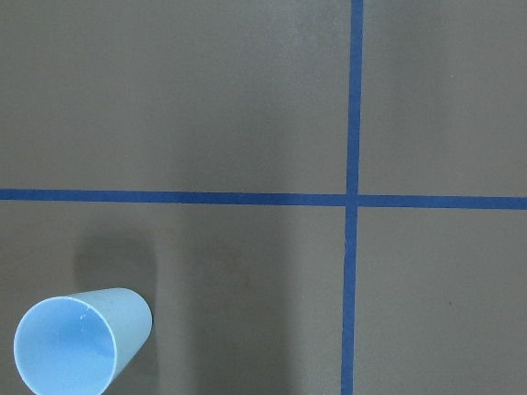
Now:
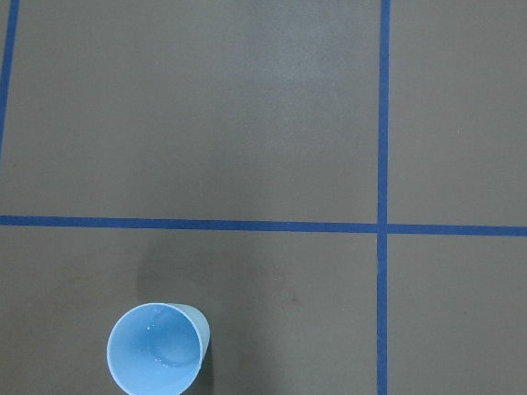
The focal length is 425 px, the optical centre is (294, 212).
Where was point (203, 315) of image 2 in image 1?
[143, 300]
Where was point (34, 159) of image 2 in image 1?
out of view
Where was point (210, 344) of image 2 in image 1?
[153, 331]
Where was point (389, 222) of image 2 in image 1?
[360, 192]
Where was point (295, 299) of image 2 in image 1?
[248, 284]
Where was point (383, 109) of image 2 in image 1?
[357, 49]
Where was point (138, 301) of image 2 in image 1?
[73, 284]
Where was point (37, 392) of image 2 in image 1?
out of view
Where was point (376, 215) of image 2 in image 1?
[345, 184]
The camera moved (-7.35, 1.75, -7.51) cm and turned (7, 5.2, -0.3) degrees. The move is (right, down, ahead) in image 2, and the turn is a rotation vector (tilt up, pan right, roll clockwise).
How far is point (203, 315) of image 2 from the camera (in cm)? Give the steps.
In image 1: (143, 300)
Lens distortion: small
Without the rotation = (143, 300) rotated by (-7, -5.2, 0.3) degrees = (91, 359)
Parallax in x = 91 − 203 = -112 px
Pixels from centre = 91 − 294 = -203 px
Depth = (focal length × move right − pixels from centre × move ahead) / parallax = (425 × (-7.35) − (-203) × (-7.51)) / (-112) = (-3123.75 − 1524.53) / (-112) = -4648.28 / (-112) = 41.5 cm
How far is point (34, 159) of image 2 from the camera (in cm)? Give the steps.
In image 1: out of view, so can't triangulate
Depth ≈ 43.8 cm
